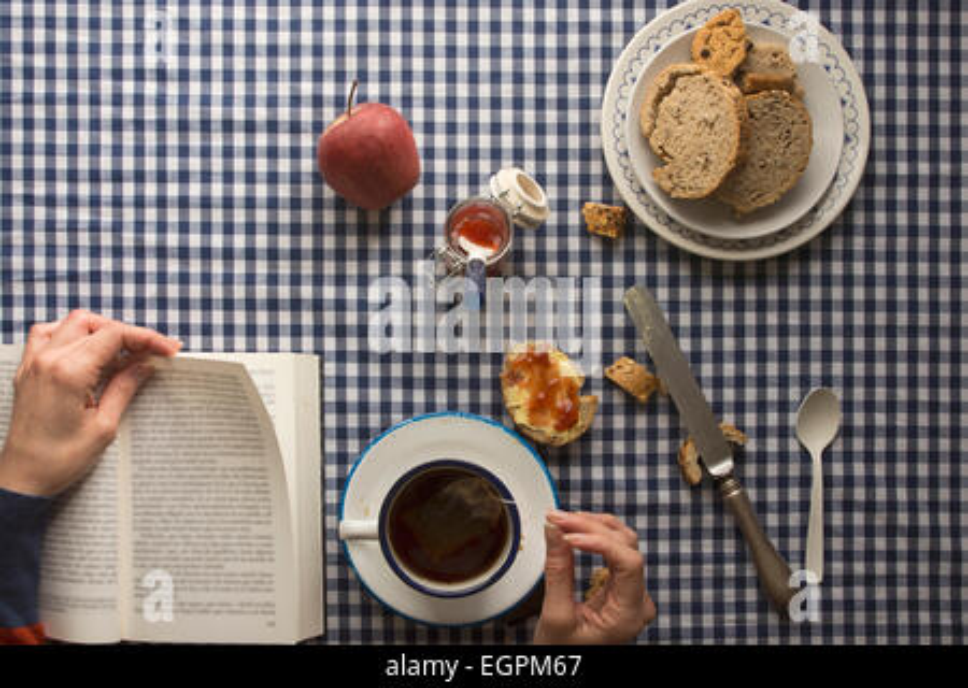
Q1. Tell me the distance between the slice of bread near column 693, row 130 and the silver butter knife near column 706, row 441.
A1. 21.6 centimetres

Q2. Give me the range from the camera to the white saucer near column 461, row 448.
A2. 94.5 centimetres

Q3. What's the distance from my viewpoint to the book page near column 205, row 512?
A3. 94.5 centimetres

Q4. depth from camera for the white plate under bread near column 715, row 209
A4. 96.8 centimetres

Q5. Where along the depth axis is the slice of bread near column 693, row 130, counting from the camera?
A5. 94.5 centimetres

Q6. Need depth of the silver butter knife from the camera.
A6. 96.7 centimetres

